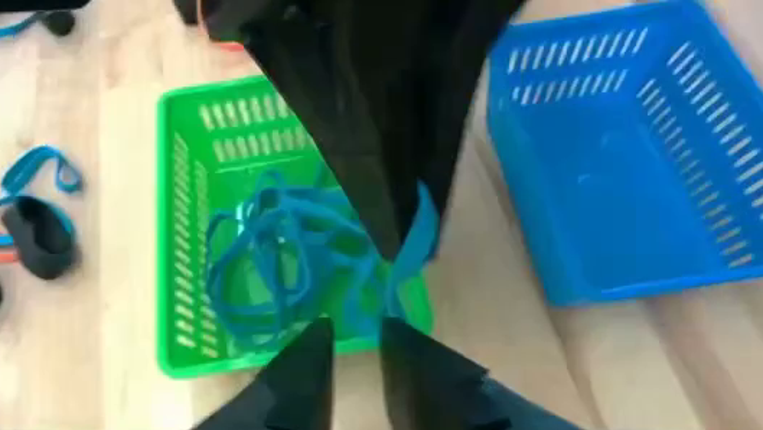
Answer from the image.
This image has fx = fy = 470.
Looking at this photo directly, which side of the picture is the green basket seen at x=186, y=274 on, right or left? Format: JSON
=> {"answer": "left"}
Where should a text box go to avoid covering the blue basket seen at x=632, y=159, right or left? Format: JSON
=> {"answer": "left"}
